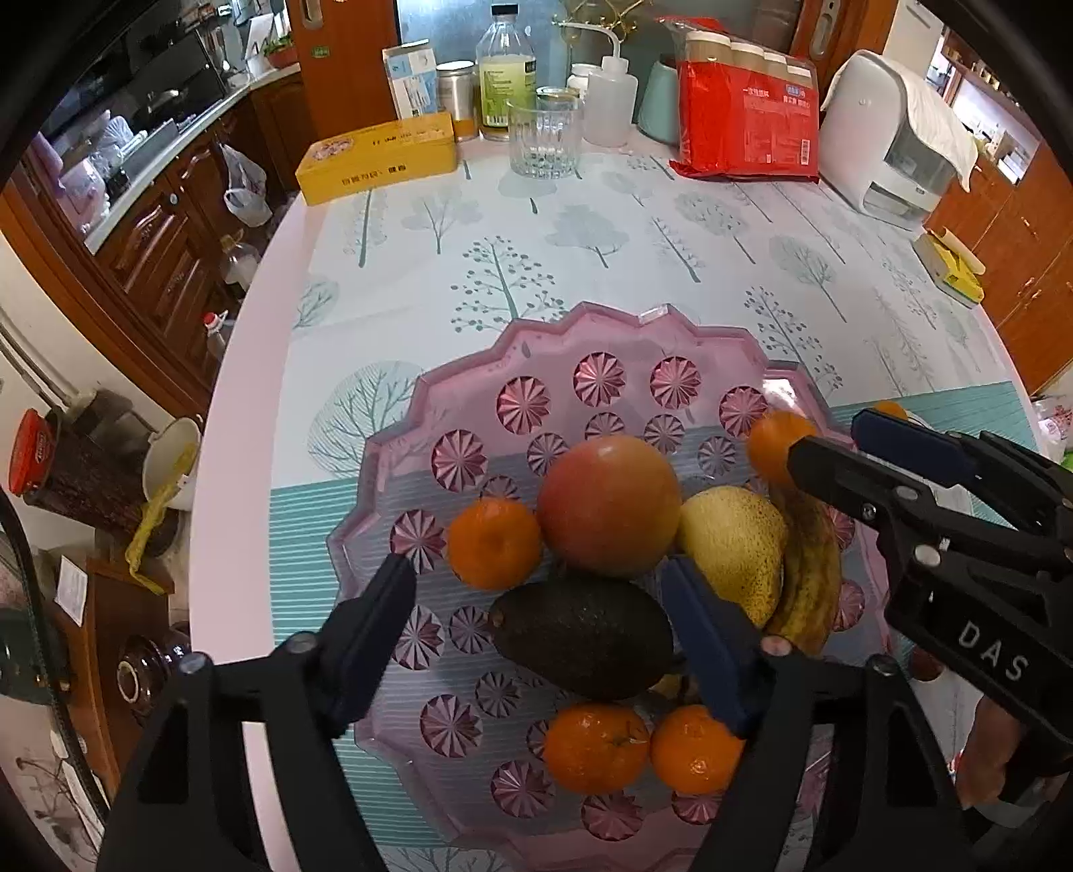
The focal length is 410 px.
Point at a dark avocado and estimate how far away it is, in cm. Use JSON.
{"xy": [583, 638], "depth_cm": 15.5}
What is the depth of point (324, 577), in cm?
21.0
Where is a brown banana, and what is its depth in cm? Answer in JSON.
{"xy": [811, 575], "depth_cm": 15.8}
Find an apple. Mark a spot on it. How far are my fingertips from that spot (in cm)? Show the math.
Where the fingertips would meet: at (533, 562), depth ~ 13.1 cm
Apple: at (605, 506), depth ~ 16.2 cm
Ahead = object depth - fingertip depth = 16.2 - 13.1 = 3.1 cm
Right of the fingertips ~ 2.9 cm
Down from the fingertips ~ -1.4 cm
Distance = sqrt(ahead**2 + right**2 + down**2) = sqrt(3.1**2 + 2.9**2 + (-1.4)**2) = 4.5 cm
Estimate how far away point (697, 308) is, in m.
0.30
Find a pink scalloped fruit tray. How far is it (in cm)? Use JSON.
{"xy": [590, 335], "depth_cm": 20.3}
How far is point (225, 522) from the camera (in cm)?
21.9
